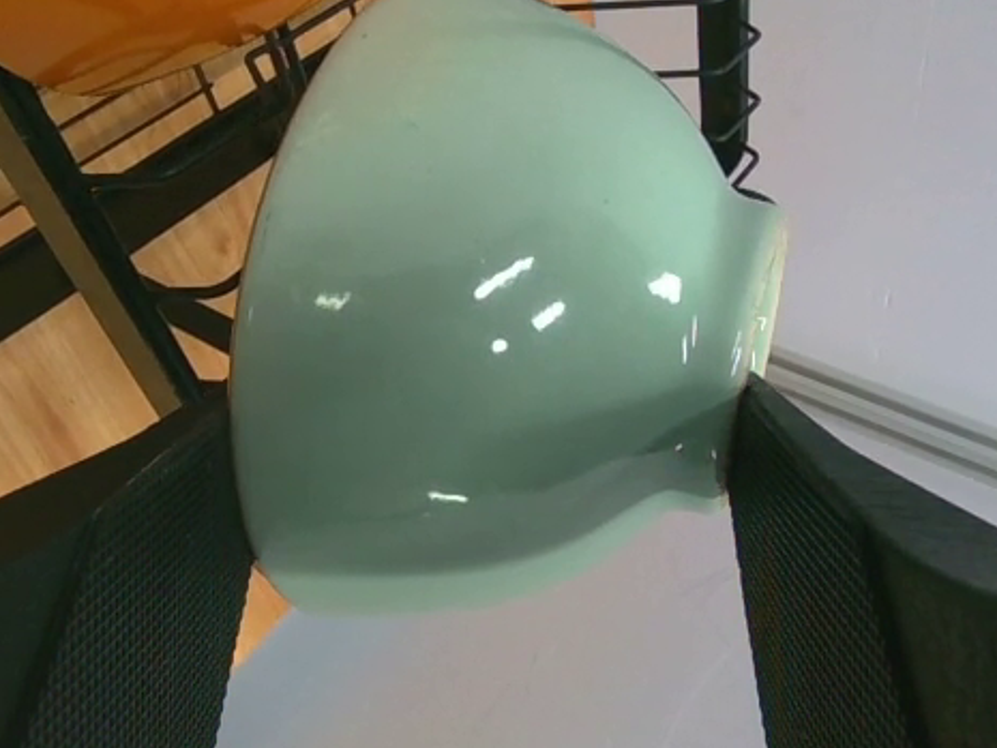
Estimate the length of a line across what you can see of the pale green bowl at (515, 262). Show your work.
Physical size ≈ 9.2 cm
Edge pixels: (403, 609), (595, 34)
Size in pixels = √((595 − 403)² + (609 − 34)²) = 606 px
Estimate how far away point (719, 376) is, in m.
0.134
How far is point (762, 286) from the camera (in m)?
0.140
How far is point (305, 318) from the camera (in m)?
0.118
